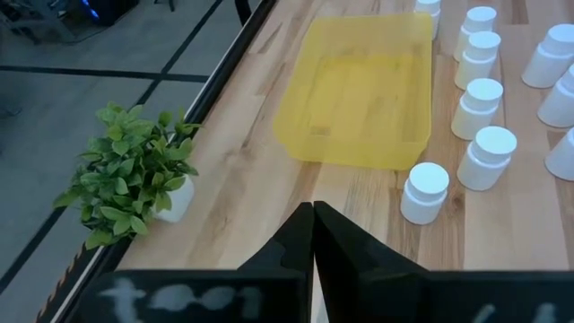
distance from the yellow basket seen at [353, 117] to the bottle seen at [491, 148]: 191 mm
the bottle seen at [491, 148] real-world length: 75 mm
sensor-to-bottle seen at [491, 148] distance: 283 mm
the yellow basket distance from viewpoint: 435 mm
the small plant depth: 319 mm
